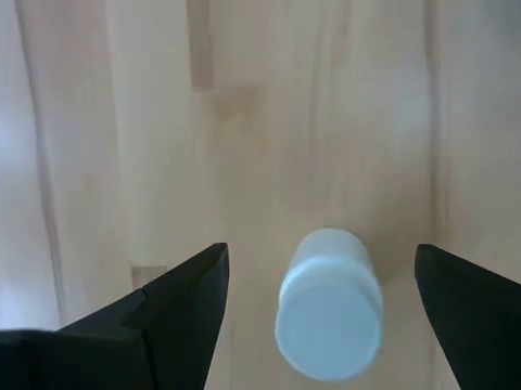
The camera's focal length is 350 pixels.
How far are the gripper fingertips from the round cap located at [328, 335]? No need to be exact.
about 1 in

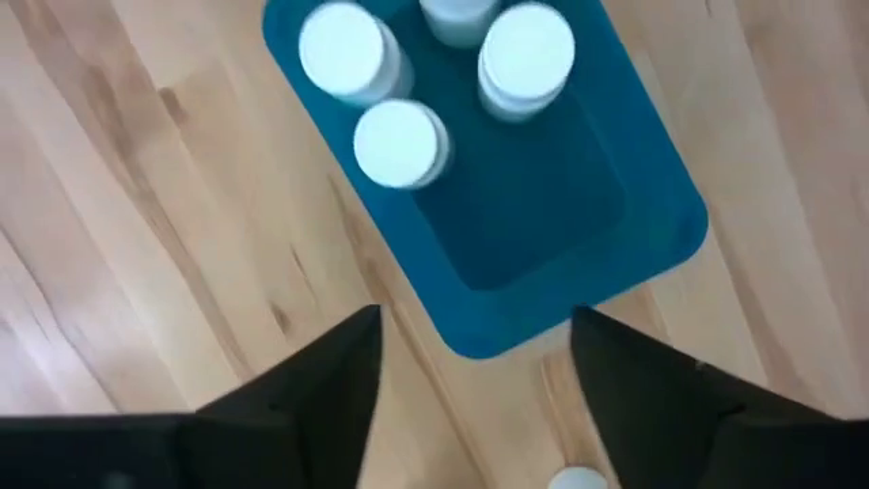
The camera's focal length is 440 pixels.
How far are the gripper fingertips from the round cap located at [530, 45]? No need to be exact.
about 5 in

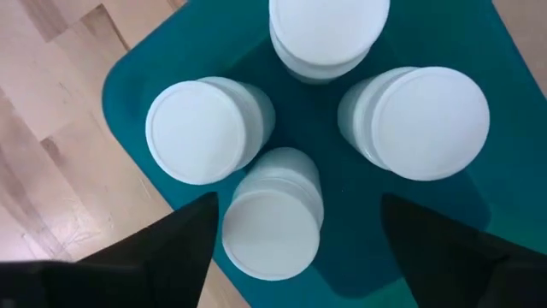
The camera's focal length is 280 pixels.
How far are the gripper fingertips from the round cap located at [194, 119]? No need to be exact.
about 2 in

